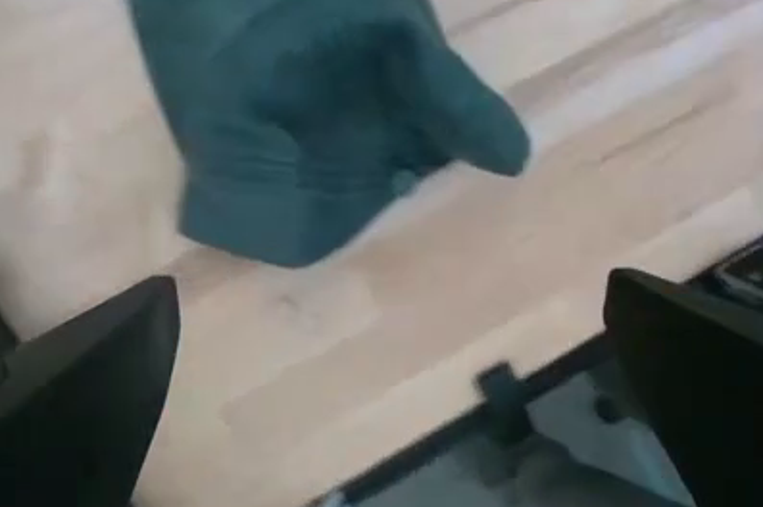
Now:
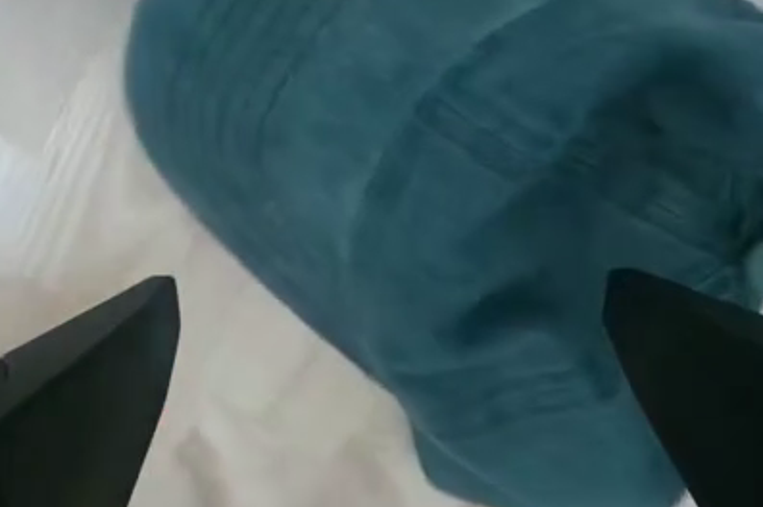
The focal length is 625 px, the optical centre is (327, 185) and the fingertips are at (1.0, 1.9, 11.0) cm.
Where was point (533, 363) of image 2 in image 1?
[279, 152]
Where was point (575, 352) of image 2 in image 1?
[300, 155]
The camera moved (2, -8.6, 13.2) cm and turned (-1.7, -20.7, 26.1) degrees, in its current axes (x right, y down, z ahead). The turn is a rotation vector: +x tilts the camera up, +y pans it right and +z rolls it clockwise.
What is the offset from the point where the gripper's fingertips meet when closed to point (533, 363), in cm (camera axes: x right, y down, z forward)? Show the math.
Same point in image 1: (279, 152)
Lens distortion: small
Without the rotation = (279, 152) rotated by (1.7, 20.7, -26.1) degrees = (487, 105)
Shift in y = 105 − 363 = -258 px
Pixels from centre = 105 − 185 = -80 px
Depth = (focal length × move down − pixels from centre × move ahead) ÷ shift = (625 × (-8.6) − (-80) × 13.2) ÷ (-258) = (-5375 − (-1056)) ÷ (-258) = -4319 ÷ (-258) = 16.7 cm
Right of the camera = (x − centre x) × depth ÷ focal length = (533 − 327) × 16.7 ÷ 625 = 5.5 cm
Down from the camera = (y − centre y) × depth ÷ focal length = (363 − 185) × 16.7 ÷ 625 = 4.8 cm
Offset = (right, down, depth) − fingertips = (5.5, 4.8, 16.7) − (1.0, 1.9, 11.0) = (4.5, 2.9, 5.7) cm
Between the fingers? no
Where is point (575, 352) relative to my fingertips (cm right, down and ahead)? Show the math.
Same point in image 1: (300, 155)
Lens distortion: small
Without the rotation = (300, 155) rotated by (1.7, 20.7, -26.1) degrees = (509, 98)
Shift in y = 98 − 352 = -254 px
Pixels from centre = 98 − 185 = -87 px
Depth = (focal length × move down − pixels from centre × move ahead) ÷ shift = (625 × (-8.6) − (-87) × 13.2) ÷ (-254) = (-5375 − (-1148.4)) ÷ (-254) = -4226.6 ÷ (-254) = 16.6 cm
Right of the camera = (x − centre x) × depth ÷ focal length = (575 − 327) × 16.6 ÷ 625 = 6.6 cm
Down from the camera = (y − centre y) × depth ÷ focal length = (352 − 185) × 16.6 ÷ 625 = 4.4 cm
Offset = (right, down, depth) − fingertips = (6.6, 4.4, 16.6) − (1.0, 1.9, 11.0) = (5.6, 2.5, 5.6) cm
Between the fingers? no
